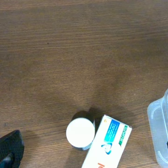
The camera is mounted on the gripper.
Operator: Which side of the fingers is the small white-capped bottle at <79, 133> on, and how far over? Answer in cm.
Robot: Left by 1.7 centimeters
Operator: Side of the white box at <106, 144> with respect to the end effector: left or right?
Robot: Right
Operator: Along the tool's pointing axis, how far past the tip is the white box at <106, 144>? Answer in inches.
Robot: 3.8 inches
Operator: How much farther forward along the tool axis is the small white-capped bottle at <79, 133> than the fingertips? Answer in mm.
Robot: 47 millimeters
